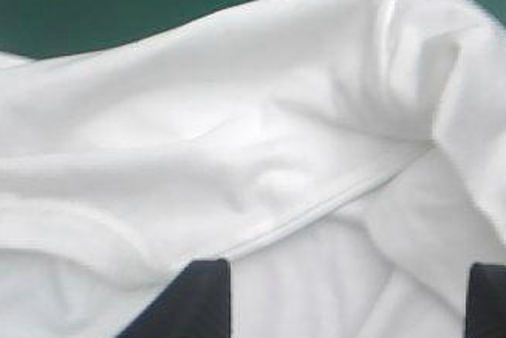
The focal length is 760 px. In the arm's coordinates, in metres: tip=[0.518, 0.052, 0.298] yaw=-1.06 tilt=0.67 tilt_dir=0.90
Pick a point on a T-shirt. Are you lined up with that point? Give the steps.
T-shirt: at (342, 138)
Spot straight below the gripper: (484, 316)
Offset right in the picture ≈ -0.063 m
Offset up in the picture ≈ 0.079 m
Picture right, in the arm's axes = (cos(yaw), sin(yaw)) = (cos(-1.06), sin(-1.06)) = (0.489, -0.872)
Picture up, in the arm's axes = (-sin(yaw), cos(yaw)) = (0.872, 0.489)
Move = offset right * picture right + offset up * picture up = -0.063 * (0.489, -0.872) + 0.079 * (0.872, 0.489) = (0.038, 0.094) m
Target = tip + move = (0.518, 0.052) + (0.038, 0.094) = (0.556, 0.146) m
Distance to move = sqrt(0.038^2 + 0.094^2) = 0.101 m
Lined up (within 0.02 m)? 0.101 >= 0.02, so no
